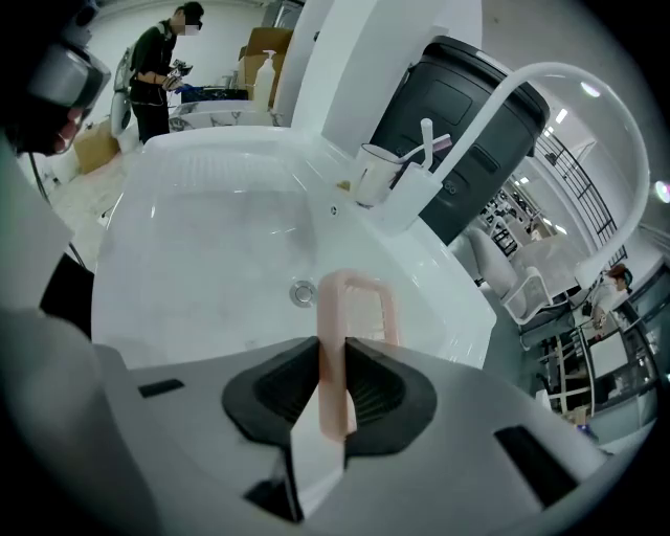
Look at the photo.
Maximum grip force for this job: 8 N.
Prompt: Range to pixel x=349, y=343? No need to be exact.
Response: about 0.10 m

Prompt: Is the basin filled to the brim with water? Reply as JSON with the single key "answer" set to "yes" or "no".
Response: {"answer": "no"}

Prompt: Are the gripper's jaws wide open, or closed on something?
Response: Closed on a pink object

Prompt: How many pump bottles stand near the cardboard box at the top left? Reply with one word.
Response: One

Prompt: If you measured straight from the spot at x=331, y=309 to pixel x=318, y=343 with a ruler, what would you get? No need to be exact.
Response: about 0.03 m

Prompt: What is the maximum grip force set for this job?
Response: 8 N

